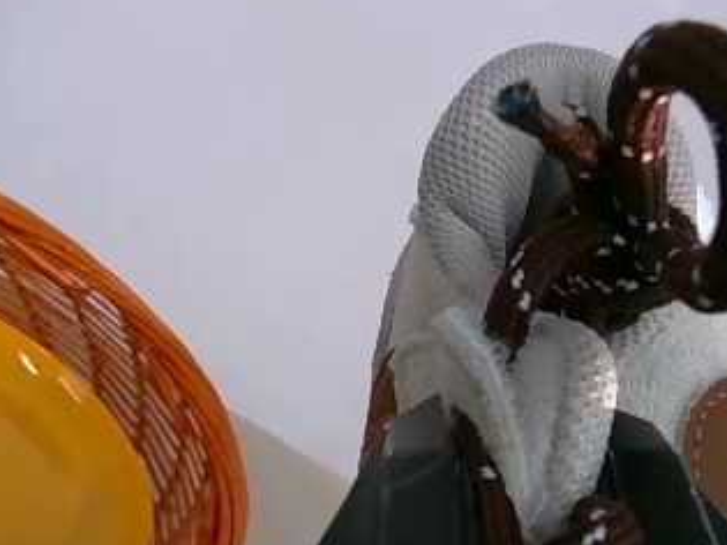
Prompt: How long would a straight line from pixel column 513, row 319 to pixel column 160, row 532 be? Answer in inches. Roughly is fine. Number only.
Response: 16

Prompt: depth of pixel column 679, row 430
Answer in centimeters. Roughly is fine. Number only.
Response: 9

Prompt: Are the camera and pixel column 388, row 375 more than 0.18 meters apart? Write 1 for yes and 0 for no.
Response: 0

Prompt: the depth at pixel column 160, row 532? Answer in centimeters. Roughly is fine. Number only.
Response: 44

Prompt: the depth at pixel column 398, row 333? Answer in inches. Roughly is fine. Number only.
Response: 4

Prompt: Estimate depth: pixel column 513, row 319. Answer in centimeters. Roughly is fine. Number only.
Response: 8

